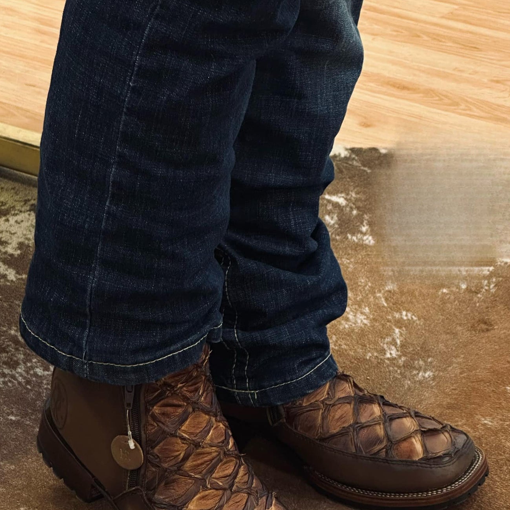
the denim cuff hem at (115,368) depth estimate ... 1010 mm.
camera-to-point (100,38) distance ... 915 mm.
range to point (48,320) ... 1006 mm.
